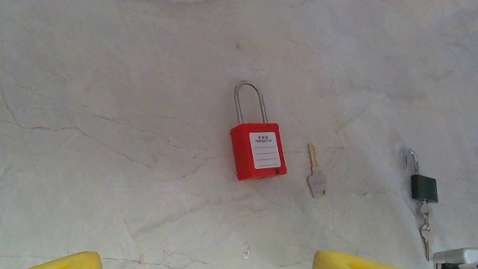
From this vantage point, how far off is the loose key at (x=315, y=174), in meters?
About 0.319 meters

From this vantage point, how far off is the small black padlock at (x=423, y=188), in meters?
About 0.378 meters

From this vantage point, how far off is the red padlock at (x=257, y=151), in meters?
About 0.270 meters

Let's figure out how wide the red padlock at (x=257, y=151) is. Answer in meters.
About 0.041 meters

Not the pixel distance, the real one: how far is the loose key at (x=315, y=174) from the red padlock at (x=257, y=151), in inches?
About 3.3 inches

